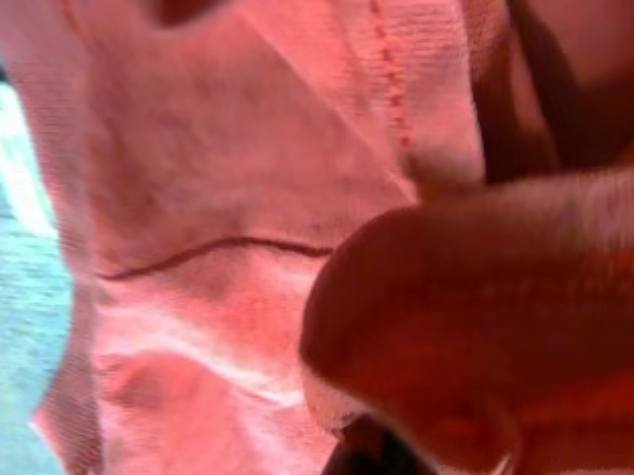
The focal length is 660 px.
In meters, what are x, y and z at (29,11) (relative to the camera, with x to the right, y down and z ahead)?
(-0.041, -0.032, 0.098)

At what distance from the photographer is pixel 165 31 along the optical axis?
0.091 metres

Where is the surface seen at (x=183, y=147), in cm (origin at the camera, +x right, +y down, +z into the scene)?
(-2.0, -1.4, 10.3)

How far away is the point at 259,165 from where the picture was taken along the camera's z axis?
0.102 m

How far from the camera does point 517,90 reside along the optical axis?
88 mm

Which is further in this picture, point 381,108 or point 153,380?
point 153,380

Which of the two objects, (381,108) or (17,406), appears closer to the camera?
(381,108)

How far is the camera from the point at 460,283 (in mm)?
96

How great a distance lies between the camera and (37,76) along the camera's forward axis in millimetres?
104

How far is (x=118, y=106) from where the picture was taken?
0.334ft

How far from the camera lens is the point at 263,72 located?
92 mm

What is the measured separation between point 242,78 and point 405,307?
0.040 metres

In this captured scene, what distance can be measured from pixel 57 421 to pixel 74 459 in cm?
1.1

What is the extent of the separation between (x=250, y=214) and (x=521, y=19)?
5.1 centimetres

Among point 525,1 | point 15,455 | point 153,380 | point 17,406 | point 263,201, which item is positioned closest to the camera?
point 525,1

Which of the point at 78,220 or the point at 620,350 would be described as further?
the point at 78,220

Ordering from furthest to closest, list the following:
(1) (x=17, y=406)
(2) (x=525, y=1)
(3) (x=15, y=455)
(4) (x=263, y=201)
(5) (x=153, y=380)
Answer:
(3) (x=15, y=455) > (1) (x=17, y=406) > (5) (x=153, y=380) > (4) (x=263, y=201) > (2) (x=525, y=1)

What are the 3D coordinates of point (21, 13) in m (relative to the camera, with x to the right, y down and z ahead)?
(-0.042, -0.032, 0.098)

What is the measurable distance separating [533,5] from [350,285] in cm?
4.6

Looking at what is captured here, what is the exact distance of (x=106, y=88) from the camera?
0.330ft

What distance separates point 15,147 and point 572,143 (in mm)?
94

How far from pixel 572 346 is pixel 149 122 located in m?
0.072

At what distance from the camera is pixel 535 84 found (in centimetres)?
8.9
